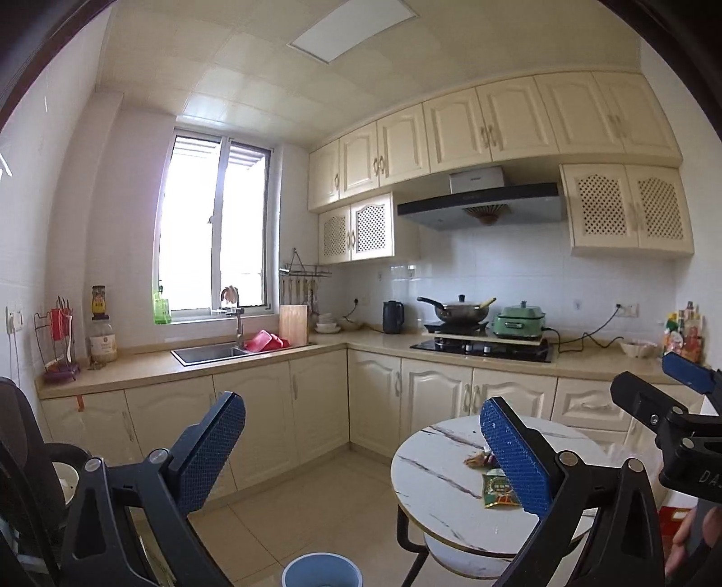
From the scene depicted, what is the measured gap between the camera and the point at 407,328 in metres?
2.146

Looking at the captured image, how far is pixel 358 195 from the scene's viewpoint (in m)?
1.935

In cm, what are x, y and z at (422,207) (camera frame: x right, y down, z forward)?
(33.5, -61.0, 151.2)

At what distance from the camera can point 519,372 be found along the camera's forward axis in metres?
1.107

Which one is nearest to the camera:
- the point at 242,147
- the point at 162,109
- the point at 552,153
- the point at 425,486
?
the point at 425,486

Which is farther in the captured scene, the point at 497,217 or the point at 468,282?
the point at 468,282

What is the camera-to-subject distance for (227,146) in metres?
1.755

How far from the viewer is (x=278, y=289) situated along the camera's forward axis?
2.072 meters

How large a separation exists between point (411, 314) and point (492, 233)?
2.714 ft

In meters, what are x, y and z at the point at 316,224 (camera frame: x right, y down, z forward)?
(-0.379, -0.775, 2.306)

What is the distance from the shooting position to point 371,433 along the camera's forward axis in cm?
172.6

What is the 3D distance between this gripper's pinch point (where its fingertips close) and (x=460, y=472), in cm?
47.9

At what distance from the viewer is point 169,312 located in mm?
1472

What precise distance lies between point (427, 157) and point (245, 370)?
60.41 inches

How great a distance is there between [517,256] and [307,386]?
4.846ft

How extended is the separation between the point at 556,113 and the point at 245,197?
2.155 meters

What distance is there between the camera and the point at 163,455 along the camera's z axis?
0.203 ft

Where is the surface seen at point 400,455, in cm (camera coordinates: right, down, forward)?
(8.0, 29.2, 56.5)

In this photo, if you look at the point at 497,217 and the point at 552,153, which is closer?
the point at 552,153

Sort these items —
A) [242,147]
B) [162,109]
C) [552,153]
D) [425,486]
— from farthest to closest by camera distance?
1. [242,147]
2. [162,109]
3. [552,153]
4. [425,486]

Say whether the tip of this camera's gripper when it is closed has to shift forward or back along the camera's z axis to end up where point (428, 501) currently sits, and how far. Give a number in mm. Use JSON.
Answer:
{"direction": "forward", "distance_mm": 276}

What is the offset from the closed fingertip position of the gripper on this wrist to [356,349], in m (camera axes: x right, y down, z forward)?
(-0.036, 0.157, 1.617)

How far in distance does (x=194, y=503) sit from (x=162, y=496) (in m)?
0.017

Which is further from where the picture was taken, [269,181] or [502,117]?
[269,181]

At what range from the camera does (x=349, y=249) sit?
6.951ft

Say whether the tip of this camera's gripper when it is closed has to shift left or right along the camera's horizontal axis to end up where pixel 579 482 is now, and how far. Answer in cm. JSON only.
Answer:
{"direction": "right", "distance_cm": 5.7}

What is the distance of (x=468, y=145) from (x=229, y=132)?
68.40 inches
